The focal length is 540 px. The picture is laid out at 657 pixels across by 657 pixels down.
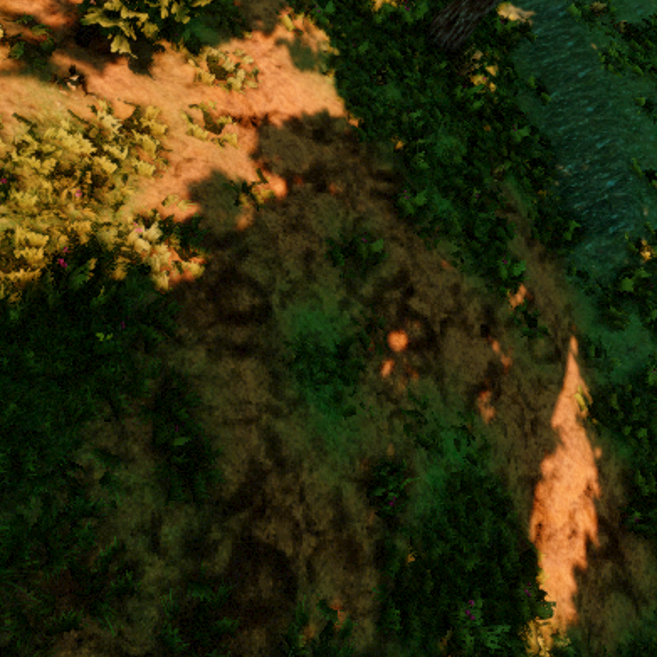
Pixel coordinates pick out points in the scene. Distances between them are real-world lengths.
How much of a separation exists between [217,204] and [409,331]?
11.3ft

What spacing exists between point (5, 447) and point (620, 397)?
32.6 ft

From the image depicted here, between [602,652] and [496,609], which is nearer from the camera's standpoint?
[496,609]

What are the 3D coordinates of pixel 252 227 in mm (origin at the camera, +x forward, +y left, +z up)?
(6961, 1026, 1355)

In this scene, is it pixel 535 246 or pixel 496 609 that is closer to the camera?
pixel 496 609

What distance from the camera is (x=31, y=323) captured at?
15.3ft

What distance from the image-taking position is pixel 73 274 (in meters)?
4.83

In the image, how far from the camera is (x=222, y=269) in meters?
6.39

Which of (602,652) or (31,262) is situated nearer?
(31,262)

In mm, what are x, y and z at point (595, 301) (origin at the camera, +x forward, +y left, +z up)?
(11205, -5126, 603)

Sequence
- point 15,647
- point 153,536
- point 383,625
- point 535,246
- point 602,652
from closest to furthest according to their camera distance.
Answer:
point 15,647 < point 153,536 < point 383,625 < point 602,652 < point 535,246

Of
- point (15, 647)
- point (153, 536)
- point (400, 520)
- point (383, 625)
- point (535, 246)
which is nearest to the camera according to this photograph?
point (15, 647)

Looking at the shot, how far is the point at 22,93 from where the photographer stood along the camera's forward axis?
5452 millimetres

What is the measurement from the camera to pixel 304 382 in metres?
6.60

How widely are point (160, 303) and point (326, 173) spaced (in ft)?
12.9

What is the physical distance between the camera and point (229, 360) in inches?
238

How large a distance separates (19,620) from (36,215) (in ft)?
11.5

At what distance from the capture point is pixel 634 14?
43.7ft

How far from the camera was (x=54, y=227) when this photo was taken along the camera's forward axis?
5123 mm

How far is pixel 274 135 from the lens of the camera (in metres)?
7.85

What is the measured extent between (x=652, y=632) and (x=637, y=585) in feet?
1.94

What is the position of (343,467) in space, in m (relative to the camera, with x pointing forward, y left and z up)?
(6.59, -0.13, -1.60)

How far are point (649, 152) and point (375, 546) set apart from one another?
407 inches
